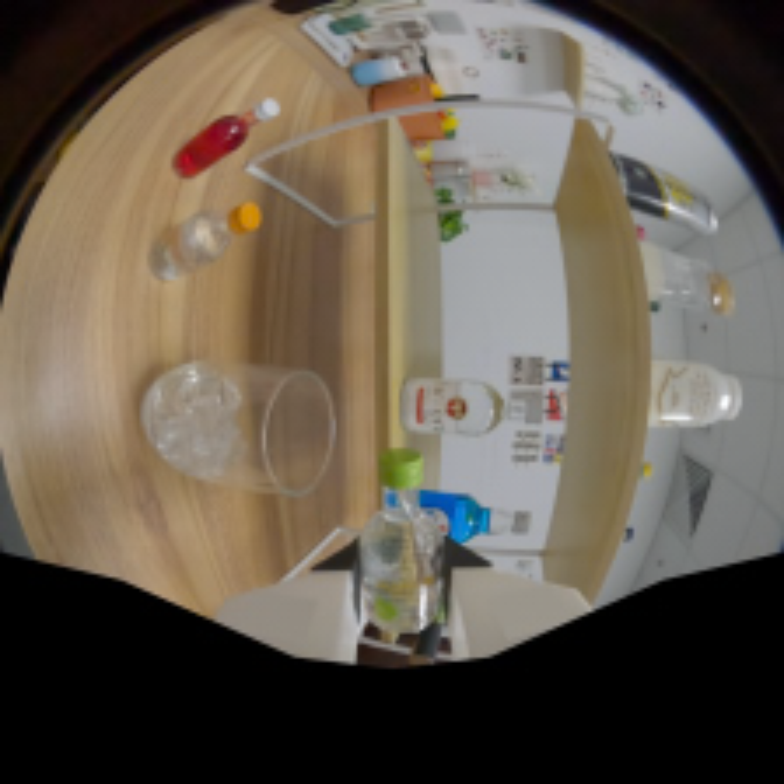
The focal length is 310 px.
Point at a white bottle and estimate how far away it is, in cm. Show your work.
Position in the image: (449, 407)
Edges: (449, 430), (453, 378)
Size in the image = √((453 - 449)² + (430 - 378)²) = 52 px
Actual size ≈ 3.5 cm
Depth = focal length × actual size / size in the image = 310 × 3.5 / 52 = 20.9 cm
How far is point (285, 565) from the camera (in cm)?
32.1
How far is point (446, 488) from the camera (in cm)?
208.5
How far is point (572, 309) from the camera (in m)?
0.295
